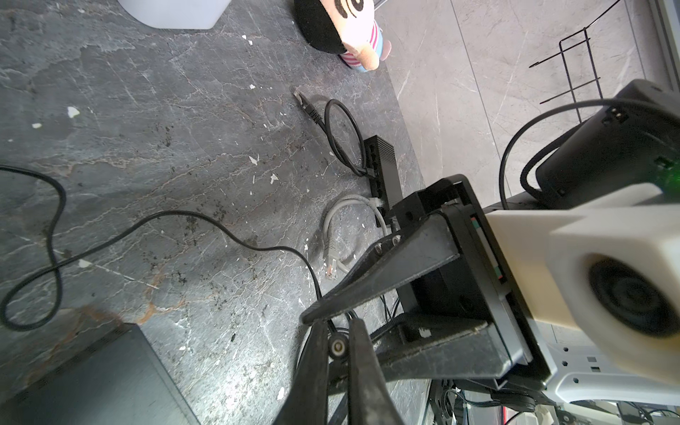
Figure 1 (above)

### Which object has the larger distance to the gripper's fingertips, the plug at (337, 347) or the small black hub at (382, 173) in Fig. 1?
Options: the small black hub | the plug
the small black hub

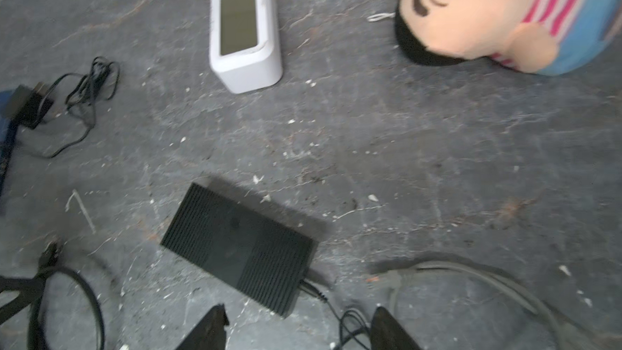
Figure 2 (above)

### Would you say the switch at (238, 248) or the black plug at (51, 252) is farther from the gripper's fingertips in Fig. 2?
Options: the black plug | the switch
the black plug

